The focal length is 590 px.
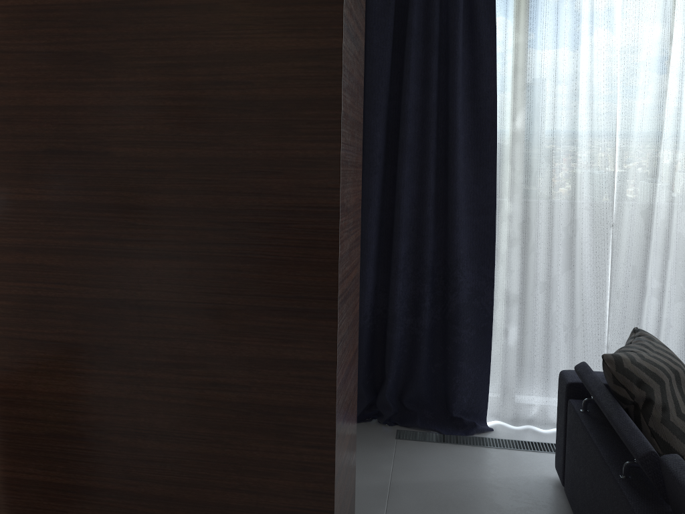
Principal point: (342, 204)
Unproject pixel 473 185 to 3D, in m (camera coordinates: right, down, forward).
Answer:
(0.70, -0.10, 3.13)

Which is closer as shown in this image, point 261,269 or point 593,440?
point 261,269

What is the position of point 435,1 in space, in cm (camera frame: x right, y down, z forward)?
(49, -106, 308)

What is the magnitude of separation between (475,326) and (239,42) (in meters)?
2.16

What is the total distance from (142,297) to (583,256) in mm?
2356

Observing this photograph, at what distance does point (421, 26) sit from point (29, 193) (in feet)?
7.01

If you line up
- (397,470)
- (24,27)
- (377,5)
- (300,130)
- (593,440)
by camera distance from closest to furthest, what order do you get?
(300,130) < (24,27) < (593,440) < (397,470) < (377,5)

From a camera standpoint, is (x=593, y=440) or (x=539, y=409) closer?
(x=593, y=440)

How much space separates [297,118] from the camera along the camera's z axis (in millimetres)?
1581

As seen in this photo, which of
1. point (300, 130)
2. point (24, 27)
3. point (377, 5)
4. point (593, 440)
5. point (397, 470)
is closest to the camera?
point (300, 130)

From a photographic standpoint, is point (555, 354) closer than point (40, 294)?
No

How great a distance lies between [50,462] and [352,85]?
1.43 m

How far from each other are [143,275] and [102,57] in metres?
0.62

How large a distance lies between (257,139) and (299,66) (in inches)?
8.9

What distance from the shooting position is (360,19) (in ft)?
6.18

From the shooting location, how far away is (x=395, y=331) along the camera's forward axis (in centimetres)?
317

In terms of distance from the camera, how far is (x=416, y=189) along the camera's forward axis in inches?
125

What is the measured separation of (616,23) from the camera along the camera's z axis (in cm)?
303

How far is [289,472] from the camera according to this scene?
1.64 meters

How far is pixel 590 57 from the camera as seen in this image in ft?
9.93

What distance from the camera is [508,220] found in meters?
3.20

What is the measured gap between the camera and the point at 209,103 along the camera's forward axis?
1.62 meters

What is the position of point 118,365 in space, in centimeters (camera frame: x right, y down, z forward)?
(-65, 46, 170)
